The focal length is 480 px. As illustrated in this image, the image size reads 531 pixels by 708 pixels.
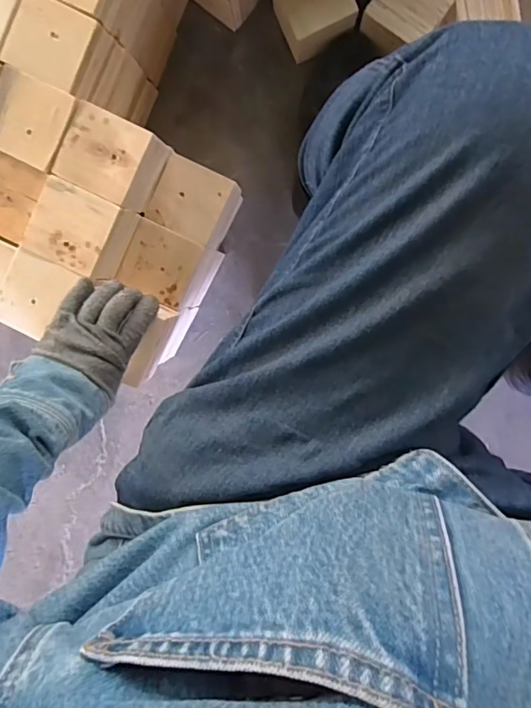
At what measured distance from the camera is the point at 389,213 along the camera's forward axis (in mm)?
267

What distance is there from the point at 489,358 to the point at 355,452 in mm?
104

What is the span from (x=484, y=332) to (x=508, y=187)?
0.091 metres

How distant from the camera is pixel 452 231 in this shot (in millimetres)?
261

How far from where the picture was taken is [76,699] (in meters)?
0.172

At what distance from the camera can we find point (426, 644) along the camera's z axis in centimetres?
16.5

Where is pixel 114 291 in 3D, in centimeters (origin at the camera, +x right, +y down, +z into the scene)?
(-17.2, -7.3, 54.3)

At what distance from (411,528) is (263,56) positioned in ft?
2.453

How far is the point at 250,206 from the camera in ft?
2.458

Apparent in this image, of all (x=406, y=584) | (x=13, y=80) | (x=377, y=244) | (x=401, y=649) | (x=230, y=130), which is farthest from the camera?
(x=230, y=130)

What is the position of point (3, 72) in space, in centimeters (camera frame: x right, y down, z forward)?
(-30.6, -33.0, 53.2)

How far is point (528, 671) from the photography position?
171mm

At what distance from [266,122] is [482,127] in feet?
1.846

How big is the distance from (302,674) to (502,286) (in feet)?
0.753

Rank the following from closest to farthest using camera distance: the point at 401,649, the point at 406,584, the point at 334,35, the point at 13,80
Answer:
the point at 401,649, the point at 406,584, the point at 13,80, the point at 334,35

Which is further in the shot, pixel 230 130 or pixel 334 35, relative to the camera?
pixel 230 130

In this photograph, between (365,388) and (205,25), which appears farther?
(205,25)

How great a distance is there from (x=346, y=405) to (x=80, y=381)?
31.0 cm

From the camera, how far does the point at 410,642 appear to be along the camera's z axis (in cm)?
16.4

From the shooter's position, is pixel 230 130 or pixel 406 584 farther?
pixel 230 130

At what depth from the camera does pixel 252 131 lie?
29.09 inches

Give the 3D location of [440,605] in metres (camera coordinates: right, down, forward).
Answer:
(0.061, 0.086, 0.178)

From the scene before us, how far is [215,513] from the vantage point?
29.5 centimetres
